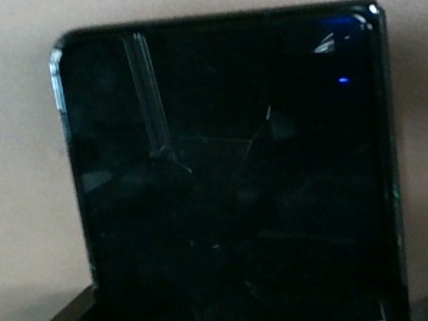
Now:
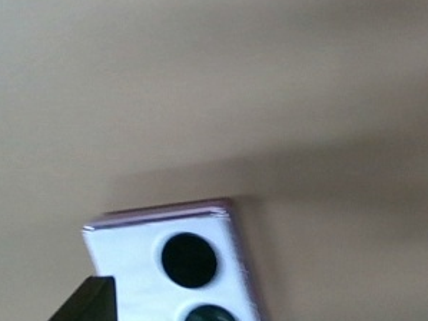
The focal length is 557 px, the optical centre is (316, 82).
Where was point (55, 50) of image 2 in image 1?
out of view
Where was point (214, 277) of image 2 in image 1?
out of view
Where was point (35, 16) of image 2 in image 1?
out of view
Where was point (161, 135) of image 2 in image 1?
out of view
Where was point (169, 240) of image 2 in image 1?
out of view
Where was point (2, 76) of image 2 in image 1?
out of view
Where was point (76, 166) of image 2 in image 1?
out of view
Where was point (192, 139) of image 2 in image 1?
out of view
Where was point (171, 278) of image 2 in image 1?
out of view
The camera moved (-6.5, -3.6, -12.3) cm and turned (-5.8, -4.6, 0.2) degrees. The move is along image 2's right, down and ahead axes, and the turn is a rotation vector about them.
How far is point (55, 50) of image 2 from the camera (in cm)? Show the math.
In image 1: out of view, so can't triangulate
Depth by eye ≈ 26.2 cm
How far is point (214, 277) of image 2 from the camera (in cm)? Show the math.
In image 1: out of view, so can't triangulate
Depth by eye ≈ 27.1 cm
